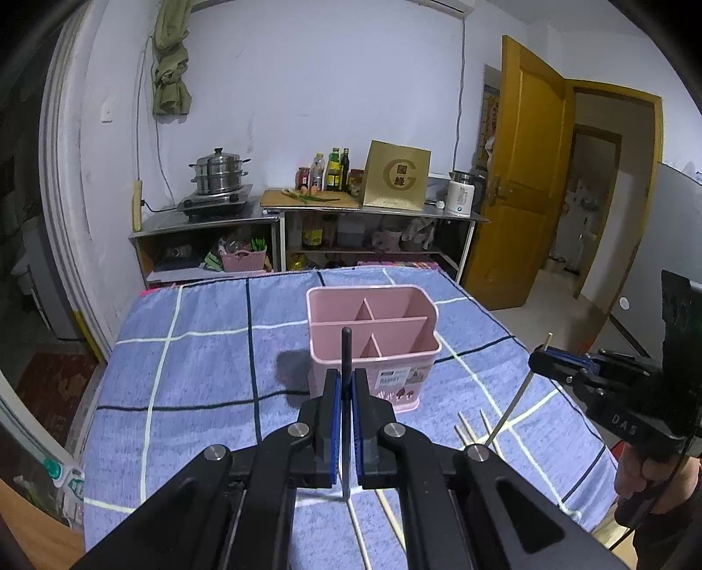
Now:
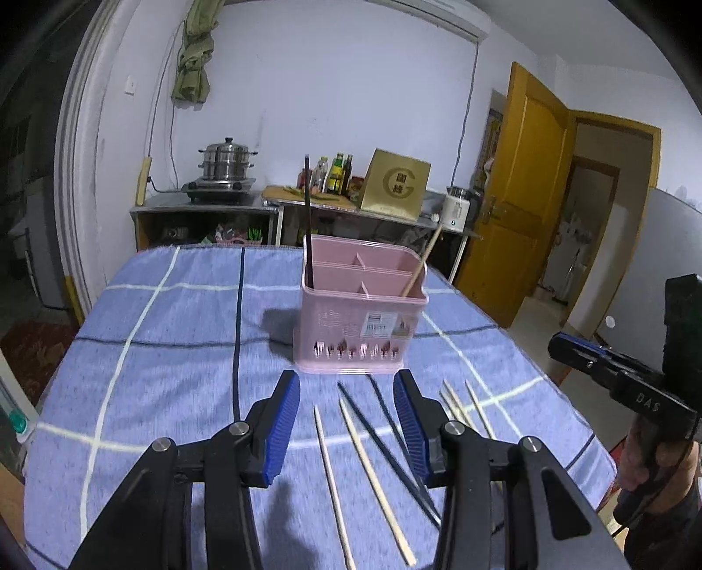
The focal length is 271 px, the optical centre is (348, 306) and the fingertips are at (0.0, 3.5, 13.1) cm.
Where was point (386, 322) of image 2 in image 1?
[399, 375]
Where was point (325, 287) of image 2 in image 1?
[334, 355]
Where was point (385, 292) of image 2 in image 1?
[396, 347]
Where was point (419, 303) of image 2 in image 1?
[431, 353]
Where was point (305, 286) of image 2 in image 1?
[315, 356]
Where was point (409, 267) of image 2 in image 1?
[418, 309]
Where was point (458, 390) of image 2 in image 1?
[472, 421]
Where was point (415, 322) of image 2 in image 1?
[428, 369]
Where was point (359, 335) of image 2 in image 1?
[373, 388]
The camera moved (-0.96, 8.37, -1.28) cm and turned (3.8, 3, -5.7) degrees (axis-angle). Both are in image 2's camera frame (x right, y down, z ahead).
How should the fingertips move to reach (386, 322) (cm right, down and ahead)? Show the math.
Same point in image 1: (399, 375)
Lens distortion: small
Without the rotation = (399, 375) rotated by (-3.8, -3, 5.7) degrees = (377, 398)
Disparity in y = 398 - 322 = 76 px
Pixels from centre = 398 - 306 = 92 px
Depth = (focal length × move down - pixels from centre × move ahead) / disparity = (271 × 8.37 - 92 × (-1.28)) / 76 = (2268.27 - (-117.76)) / 76 = 2386.03 / 76 = 31.4 cm
Right of the camera = (x - centre x) × depth / focal length = (386 - 348) × 31.4 / 271 = 4.4 cm
Down from the camera = (y - centre y) × depth / focal length = (322 - 306) × 31.4 / 271 = 1.9 cm
Offset = (right, down, depth) - fingertips = (4.4, 1.9, 31.4) - (0.0, 3.5, 13.1) = (4.4, -1.6, 18.3) cm
Between the fingers? no
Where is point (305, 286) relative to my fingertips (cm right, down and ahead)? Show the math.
Same point in image 1: (315, 356)
Lens distortion: small
Without the rotation = (315, 356) rotated by (-3.8, -3, 5.7) degrees = (294, 371)
Disparity in y = 371 - 286 = 85 px
Pixels from centre = 371 - 306 = 65 px
Depth = (focal length × move down - pixels from centre × move ahead) / disparity = (271 × 8.37 - 65 × (-1.28)) / 85 = (2268.27 - (-83.2)) / 85 = 2351.47 / 85 = 27.7 cm
Right of the camera = (x - centre x) × depth / focal length = (305 - 348) × 27.7 / 271 = -4.4 cm
Down from the camera = (y - centre y) × depth / focal length = (286 - 306) × 27.7 / 271 = -2.0 cm
Offset = (right, down, depth) - fingertips = (-4.4, -2.0, 27.7) - (0.0, 3.5, 13.1) = (-4.4, -5.5, 14.6) cm
Between the fingers? no
